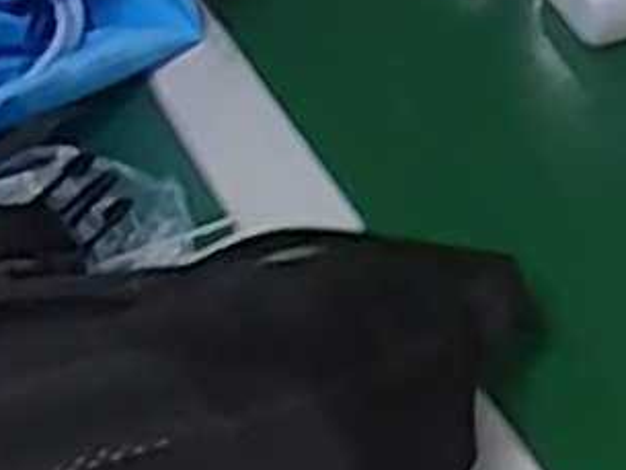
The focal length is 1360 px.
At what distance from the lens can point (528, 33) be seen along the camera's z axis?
727mm

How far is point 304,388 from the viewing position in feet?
1.23

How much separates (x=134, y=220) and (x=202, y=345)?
13.0 centimetres

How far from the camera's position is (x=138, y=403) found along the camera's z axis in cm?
37.0

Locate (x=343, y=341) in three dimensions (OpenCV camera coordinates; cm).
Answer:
(0.9, 3.0, 38.3)

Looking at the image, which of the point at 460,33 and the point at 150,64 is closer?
the point at 150,64

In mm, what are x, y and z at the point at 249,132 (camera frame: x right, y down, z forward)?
(-29, -48, 641)

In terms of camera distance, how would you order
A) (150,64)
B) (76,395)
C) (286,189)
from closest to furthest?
(76,395)
(150,64)
(286,189)

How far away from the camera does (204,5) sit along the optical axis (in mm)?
622

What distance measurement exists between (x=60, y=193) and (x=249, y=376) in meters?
0.15

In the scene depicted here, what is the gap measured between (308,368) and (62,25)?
270 mm

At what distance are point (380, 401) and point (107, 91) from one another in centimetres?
24.9

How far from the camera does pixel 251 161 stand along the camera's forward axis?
0.65m

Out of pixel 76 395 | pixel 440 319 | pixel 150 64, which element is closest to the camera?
pixel 76 395

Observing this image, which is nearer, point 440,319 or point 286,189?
point 440,319

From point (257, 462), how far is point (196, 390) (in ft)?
0.09

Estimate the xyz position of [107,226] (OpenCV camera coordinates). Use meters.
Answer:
(-0.072, -0.003, 0.493)

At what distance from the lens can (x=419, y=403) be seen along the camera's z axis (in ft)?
1.26

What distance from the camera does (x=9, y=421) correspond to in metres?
0.37

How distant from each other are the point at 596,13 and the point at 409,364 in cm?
25.5

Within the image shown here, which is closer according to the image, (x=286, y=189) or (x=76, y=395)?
(x=76, y=395)

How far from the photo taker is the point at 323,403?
376 millimetres

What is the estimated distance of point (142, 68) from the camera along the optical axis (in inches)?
23.49
